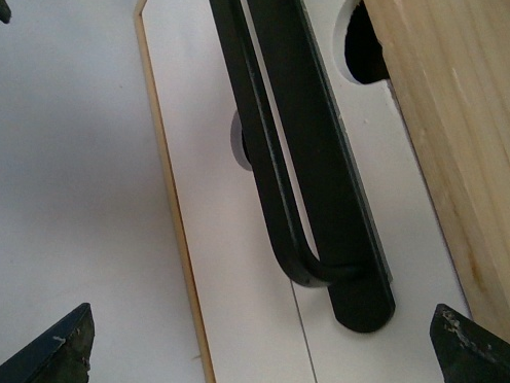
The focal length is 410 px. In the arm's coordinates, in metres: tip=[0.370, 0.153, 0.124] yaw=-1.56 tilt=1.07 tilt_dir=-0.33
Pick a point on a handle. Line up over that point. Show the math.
Handle: pixel (303, 146)
Going straight down, the gripper lands at: (69, 373)
Gap right in the image: about 0.040 m
Gap up in the image: about 0.077 m
Image right, in the arm's axes = (cos(yaw), sin(yaw)) = (cos(-1.56), sin(-1.56)) = (0.011, -1.000)
Image up, in the arm's axes = (-sin(yaw), cos(yaw)) = (1.000, 0.011)
Move = gap right * image right + gap up * image up = 0.040 * (0.011, -1.000) + 0.077 * (1.000, 0.011) = (0.077, -0.039) m
Goal = tip + move = (0.370, 0.153) + (0.077, -0.039) = (0.447, 0.114) m
Length of the move = sqrt(0.077^2 + (-0.039)^2) = 0.086 m
Lined up already (within 0.02 m)? 0.086 >= 0.02, so no
